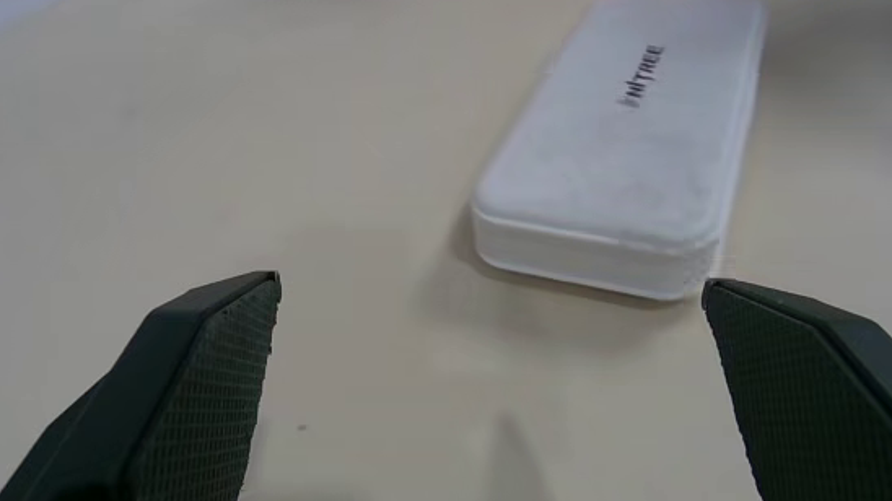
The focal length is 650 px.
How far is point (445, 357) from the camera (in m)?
0.193
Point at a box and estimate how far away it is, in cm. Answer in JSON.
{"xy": [625, 148], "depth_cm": 20.7}
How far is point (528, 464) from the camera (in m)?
0.166
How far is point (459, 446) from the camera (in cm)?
17.3
